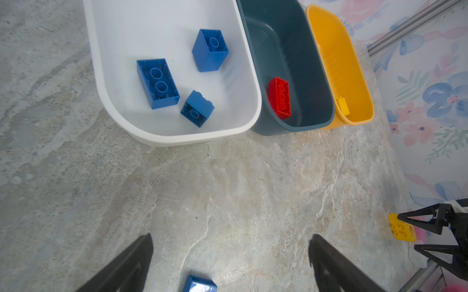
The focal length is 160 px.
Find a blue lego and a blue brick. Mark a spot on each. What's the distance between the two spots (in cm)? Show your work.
Blue lego: at (210, 52), depth ≈ 20.8 cm
Blue brick: at (197, 110), depth ≈ 19.6 cm
Difference in the image plane ≈ 7.3 cm
Depth difference = 20.8 - 19.6 = 1.2 cm
Distance = √(difference in the image plane² + depth difference²) = √(7.3² + 1.2²) = 7.4 cm
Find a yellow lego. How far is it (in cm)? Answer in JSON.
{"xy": [403, 230], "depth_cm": 40.3}
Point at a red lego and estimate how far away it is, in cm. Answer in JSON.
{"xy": [280, 101], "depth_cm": 28.8}
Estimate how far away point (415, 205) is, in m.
0.559
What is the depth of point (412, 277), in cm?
42.2
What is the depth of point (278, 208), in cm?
26.4
